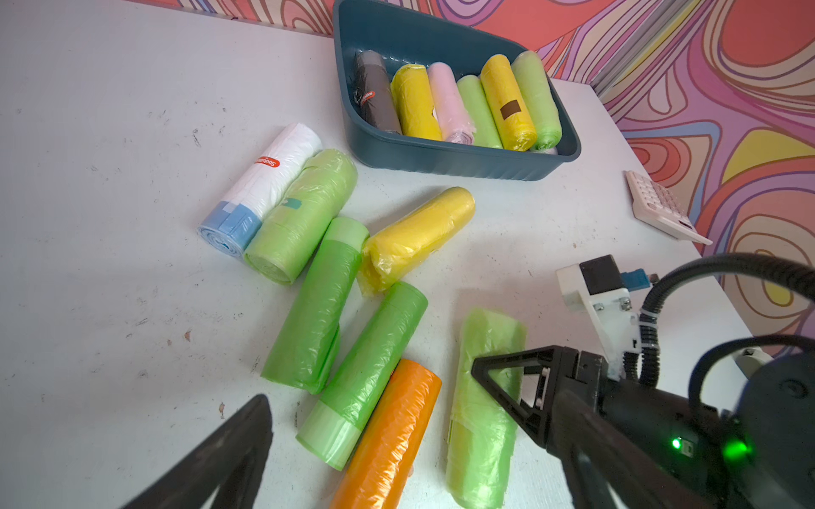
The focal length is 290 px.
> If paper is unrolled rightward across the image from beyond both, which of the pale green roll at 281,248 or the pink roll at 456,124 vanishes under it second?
the pink roll
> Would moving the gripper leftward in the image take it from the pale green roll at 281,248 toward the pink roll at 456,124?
no
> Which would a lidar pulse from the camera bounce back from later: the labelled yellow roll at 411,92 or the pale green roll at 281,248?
the labelled yellow roll
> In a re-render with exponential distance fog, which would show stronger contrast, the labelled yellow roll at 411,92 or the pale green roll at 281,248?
the pale green roll
